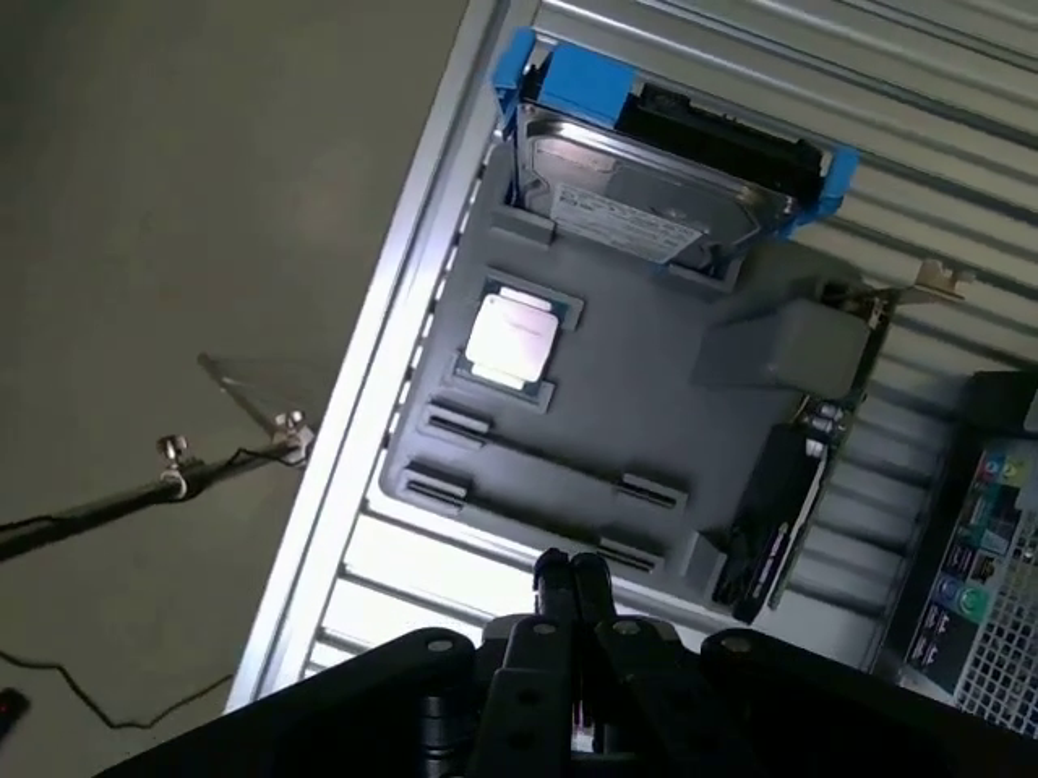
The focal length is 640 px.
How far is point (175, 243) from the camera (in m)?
1.21
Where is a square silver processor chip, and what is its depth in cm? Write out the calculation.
Pixel: (516, 324)
Edge pixels: (497, 381), (527, 294)
Size in pixels = √((527 − 497)² + (381 − 294)²) = 92 px
Physical size ≈ 4.9 cm
Distance from the camera = focal length × physical size / size in pixels = 640 × 4.9 / 92 = 34.1 cm
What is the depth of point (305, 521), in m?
0.36
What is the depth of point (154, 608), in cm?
125.4
